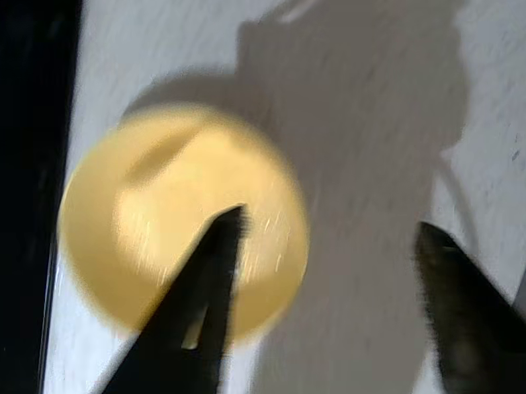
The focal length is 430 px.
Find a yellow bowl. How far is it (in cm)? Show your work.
Position in the image: (185, 164)
Endpoints: (61, 204), (308, 235)
Span in the image = √((308 − 61)² + (235 − 204)²) = 249 px
Actual span ≈ 14.4 cm
Distance from the camera = focal length × actual span / span in the image = 430 × 14.4 / 249 = 24.9 cm
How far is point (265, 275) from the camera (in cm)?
26.6
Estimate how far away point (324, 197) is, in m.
0.268
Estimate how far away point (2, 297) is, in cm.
27.2
